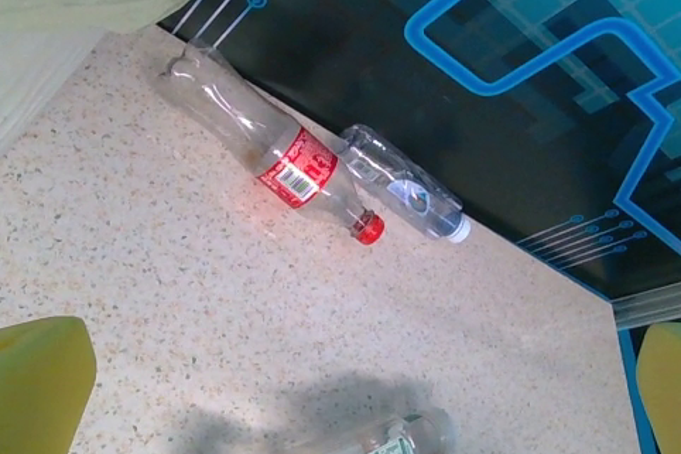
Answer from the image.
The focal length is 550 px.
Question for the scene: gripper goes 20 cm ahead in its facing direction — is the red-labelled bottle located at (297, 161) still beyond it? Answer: yes
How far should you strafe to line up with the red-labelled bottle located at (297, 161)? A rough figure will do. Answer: 6 cm to the left
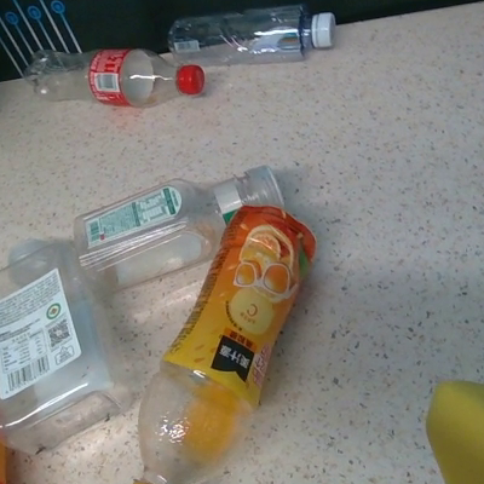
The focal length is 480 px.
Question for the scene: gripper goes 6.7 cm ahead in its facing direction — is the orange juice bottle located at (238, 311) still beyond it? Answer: yes
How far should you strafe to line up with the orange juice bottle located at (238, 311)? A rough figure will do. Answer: 3 cm to the right
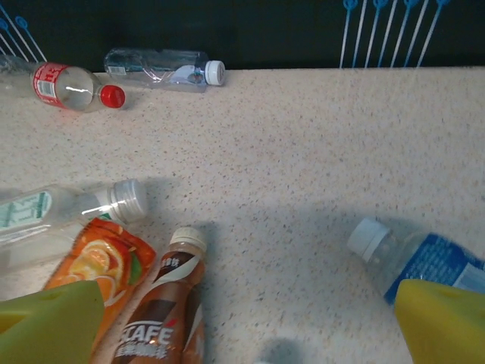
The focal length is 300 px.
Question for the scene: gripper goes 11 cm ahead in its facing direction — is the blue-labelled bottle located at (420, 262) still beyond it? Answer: no
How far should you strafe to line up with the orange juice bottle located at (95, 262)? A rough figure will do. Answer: 11 cm to the left
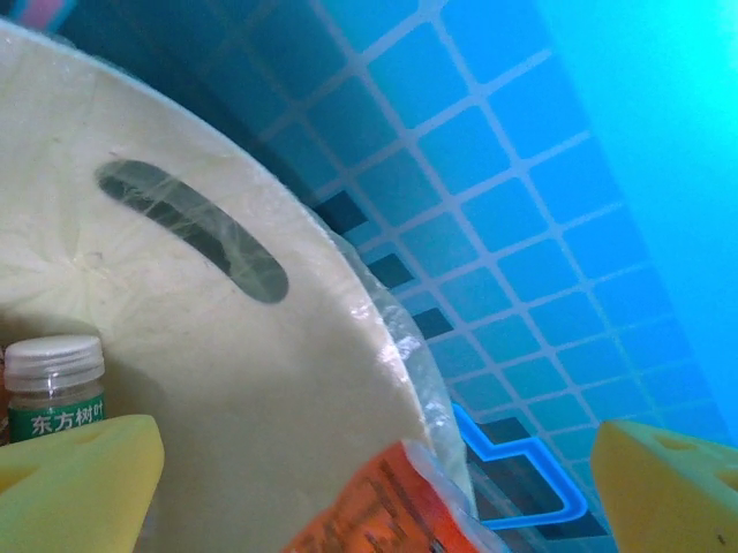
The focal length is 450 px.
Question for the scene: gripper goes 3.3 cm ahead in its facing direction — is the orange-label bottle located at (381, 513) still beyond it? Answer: no
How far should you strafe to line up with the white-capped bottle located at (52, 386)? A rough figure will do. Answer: 15 cm to the left
